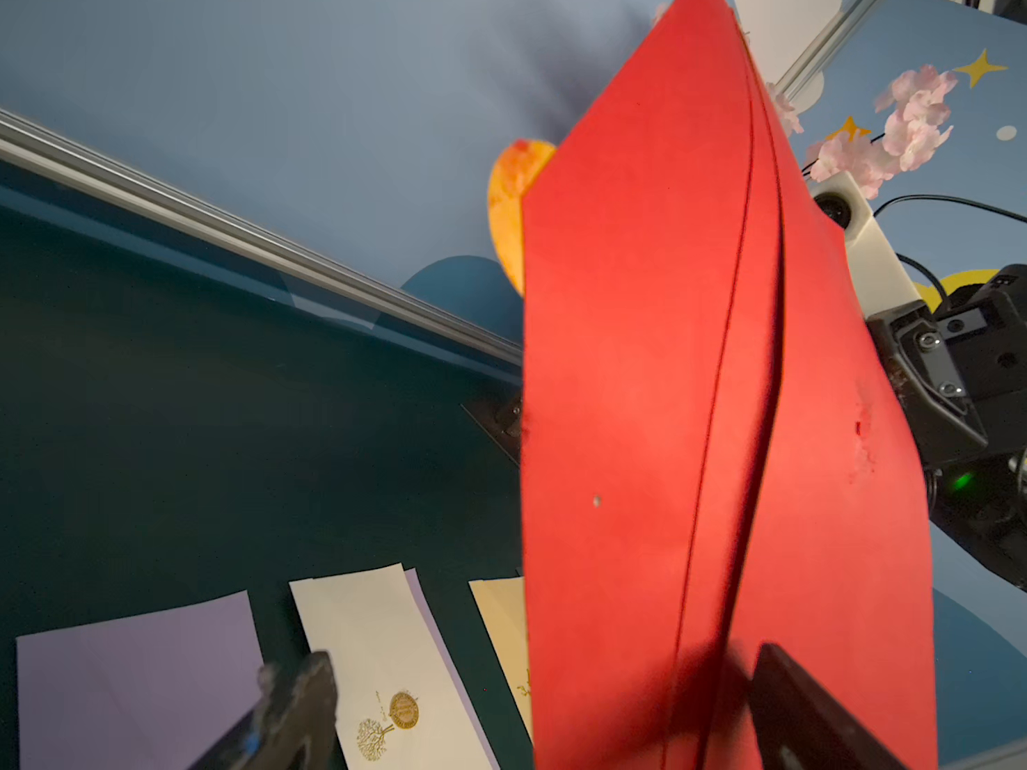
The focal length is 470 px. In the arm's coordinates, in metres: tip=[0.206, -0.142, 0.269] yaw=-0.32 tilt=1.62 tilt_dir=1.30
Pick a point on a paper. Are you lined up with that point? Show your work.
Paper: at (680, 368)
Where the gripper would land if it went straight down: (544, 655)
Error right in the image ~ -0.013 m (as if seen from straight overhead; perspective puts the point's pixel right of the landing spot)
Error up in the image ~ 0.019 m
Image right, in the arm's axes = (cos(yaw), sin(yaw)) = (cos(-0.32), sin(-0.32)) = (0.949, -0.315)
Image up, in the arm's axes = (-sin(yaw), cos(yaw)) = (0.315, 0.949)
Move = error right * image right + error up * image up = -0.013 * (0.949, -0.315) + 0.019 * (0.315, 0.949) = (-0.006, 0.022) m
Goal = tip + move = (0.206, -0.142) + (-0.006, 0.022) = (0.200, -0.120) m
Length of the move = sqrt((-0.006)**2 + 0.022**2) = 0.023 m
Lined up (within 0.02 m)? 0.023 >= 0.02, so no
